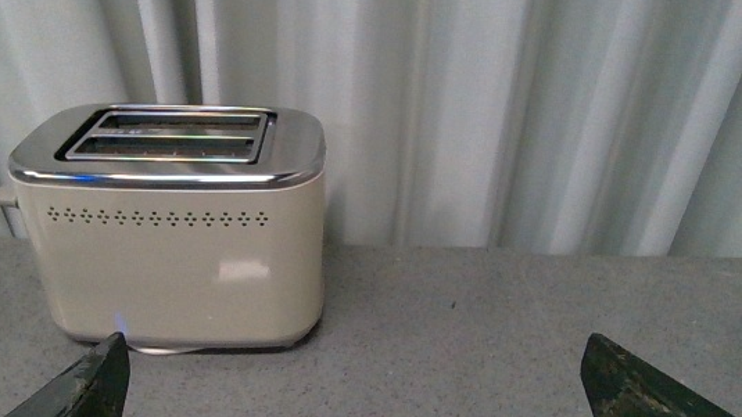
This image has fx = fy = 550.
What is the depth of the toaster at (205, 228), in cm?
43.9
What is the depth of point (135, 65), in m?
0.591
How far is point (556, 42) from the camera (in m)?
0.573
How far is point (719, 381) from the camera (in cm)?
46.9
